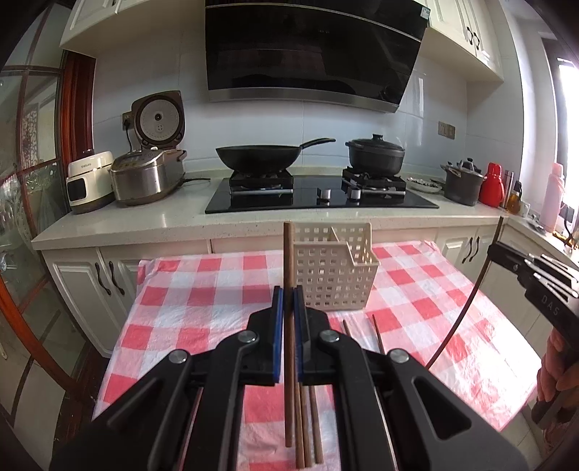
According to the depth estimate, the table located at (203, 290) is 441 mm from the camera.
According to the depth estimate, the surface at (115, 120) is 785 mm from the camera.
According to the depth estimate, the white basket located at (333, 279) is 358 mm from the camera.
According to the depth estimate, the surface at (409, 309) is 389 mm from the camera.
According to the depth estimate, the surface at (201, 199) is 696 mm from the camera.
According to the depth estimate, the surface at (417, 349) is 300 mm from the camera.
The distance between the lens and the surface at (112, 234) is 476 mm.
